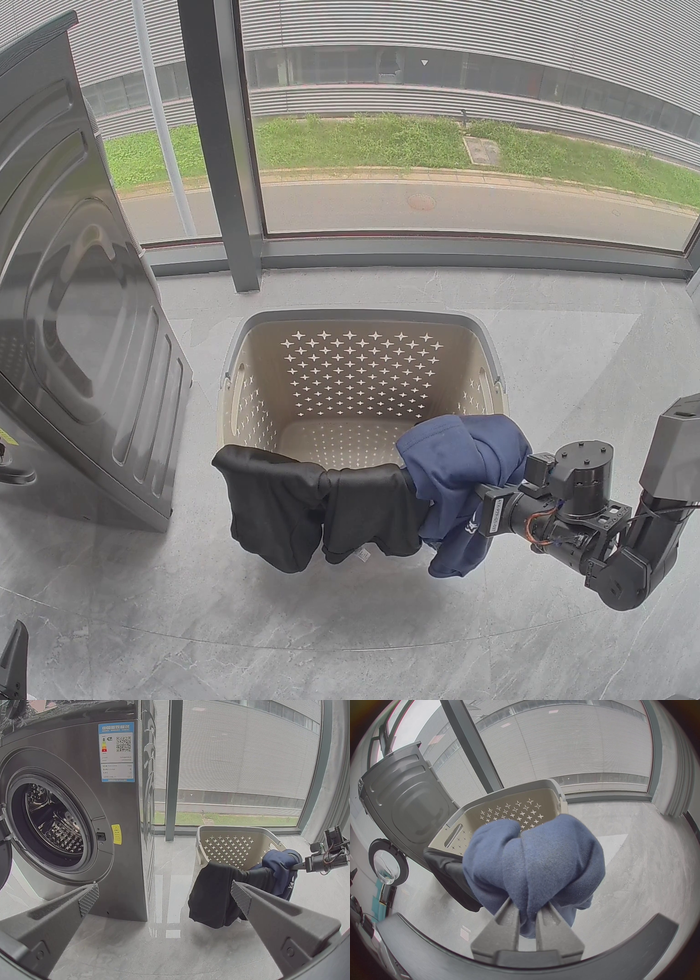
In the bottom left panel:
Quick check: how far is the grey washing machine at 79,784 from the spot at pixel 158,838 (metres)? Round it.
0.90
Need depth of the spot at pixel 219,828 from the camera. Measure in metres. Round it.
0.64
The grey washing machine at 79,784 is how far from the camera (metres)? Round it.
0.24
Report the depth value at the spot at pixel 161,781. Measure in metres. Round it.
0.92
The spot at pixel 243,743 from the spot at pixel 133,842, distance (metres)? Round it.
1.08
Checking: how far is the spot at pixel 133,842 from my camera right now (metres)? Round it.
0.32
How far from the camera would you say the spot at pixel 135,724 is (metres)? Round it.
0.18
